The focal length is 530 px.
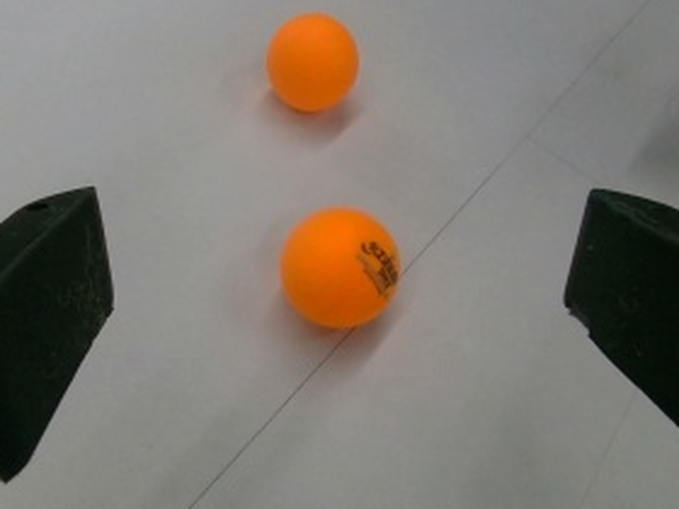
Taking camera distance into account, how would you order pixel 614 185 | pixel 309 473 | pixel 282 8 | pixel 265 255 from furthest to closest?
pixel 282 8, pixel 614 185, pixel 265 255, pixel 309 473

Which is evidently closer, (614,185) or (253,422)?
(253,422)

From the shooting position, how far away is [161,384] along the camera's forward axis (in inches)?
6.57

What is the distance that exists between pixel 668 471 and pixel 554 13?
0.26 m

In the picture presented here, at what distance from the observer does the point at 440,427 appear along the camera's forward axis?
6.99 inches

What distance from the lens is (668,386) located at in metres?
0.08

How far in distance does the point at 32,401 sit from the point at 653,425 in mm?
202

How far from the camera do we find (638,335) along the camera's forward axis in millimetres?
84

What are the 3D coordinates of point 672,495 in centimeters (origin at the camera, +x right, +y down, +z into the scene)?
(11.1, 8.1, 18.1)

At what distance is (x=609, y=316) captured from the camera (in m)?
0.09

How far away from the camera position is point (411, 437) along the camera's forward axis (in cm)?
17.4

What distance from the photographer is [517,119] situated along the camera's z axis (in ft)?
0.88

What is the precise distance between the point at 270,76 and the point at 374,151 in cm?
5.6

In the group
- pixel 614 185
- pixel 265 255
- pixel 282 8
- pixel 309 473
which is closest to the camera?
pixel 309 473

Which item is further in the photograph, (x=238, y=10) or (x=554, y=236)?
(x=238, y=10)

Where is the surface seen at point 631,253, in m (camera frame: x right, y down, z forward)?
(0.045, 0.000, 0.084)

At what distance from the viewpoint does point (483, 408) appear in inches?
7.26

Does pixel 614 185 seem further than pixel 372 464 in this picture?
Yes

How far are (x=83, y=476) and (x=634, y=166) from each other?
0.885 feet

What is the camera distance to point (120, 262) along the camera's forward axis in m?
0.19

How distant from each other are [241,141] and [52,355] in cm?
16.5

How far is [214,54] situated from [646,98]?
9.09 inches

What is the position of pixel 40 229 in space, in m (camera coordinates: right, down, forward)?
(-0.044, -0.004, 0.074)
